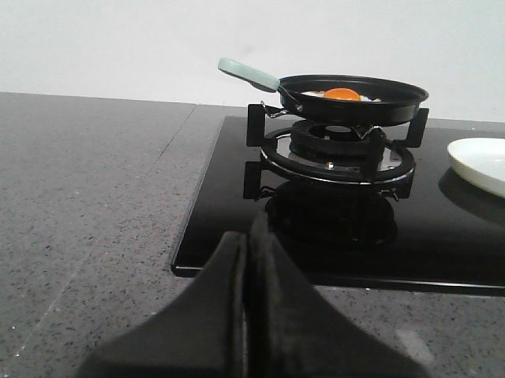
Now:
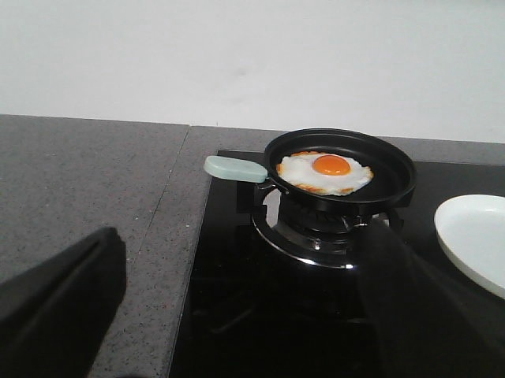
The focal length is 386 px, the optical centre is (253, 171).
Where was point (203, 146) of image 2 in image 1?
[210, 115]
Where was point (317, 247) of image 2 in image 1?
[331, 167]
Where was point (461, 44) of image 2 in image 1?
[459, 20]
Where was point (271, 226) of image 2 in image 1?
[283, 155]
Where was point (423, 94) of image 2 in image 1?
[425, 70]
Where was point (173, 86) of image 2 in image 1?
[182, 63]
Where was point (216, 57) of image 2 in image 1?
[224, 33]
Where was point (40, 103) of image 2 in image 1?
[51, 81]
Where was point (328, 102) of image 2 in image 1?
hidden
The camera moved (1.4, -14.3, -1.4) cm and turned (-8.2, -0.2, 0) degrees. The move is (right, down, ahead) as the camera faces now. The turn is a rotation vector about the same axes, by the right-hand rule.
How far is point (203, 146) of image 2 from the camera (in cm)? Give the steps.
Match in image 1: (210, 115)
Lens distortion: small
With the camera's turn undone = (210, 115) rotated by (8.2, 0.2, 0) degrees = (210, 57)
Shift in y = 57 - 146 = -89 px
Pixels from centre = 57 - 171 = -114 px
Depth = (focal length × move down - pixels from centre × move ahead) / shift = (386 × (-14.3) - (-114) × (-1.4)) / (-89) = (-5519.8 - 159.6) / (-89) = -5679.4 / (-89) = 63.8 cm
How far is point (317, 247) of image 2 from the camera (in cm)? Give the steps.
Match in image 1: (331, 167)
Lens distortion: small
With the camera's turn undone = (331, 167) rotated by (8.2, 0.2, 0) degrees = (333, 111)
Shift in y = 111 - 247 = -136 px
Pixels from centre = 111 - 171 = -60 px
Depth = (focal length × move down - pixels from centre × move ahead) / shift = (386 × (-14.3) - (-60) × (-1.4)) / (-136) = (-5519.8 - 84) / (-136) = -5603.8 / (-136) = 41.2 cm
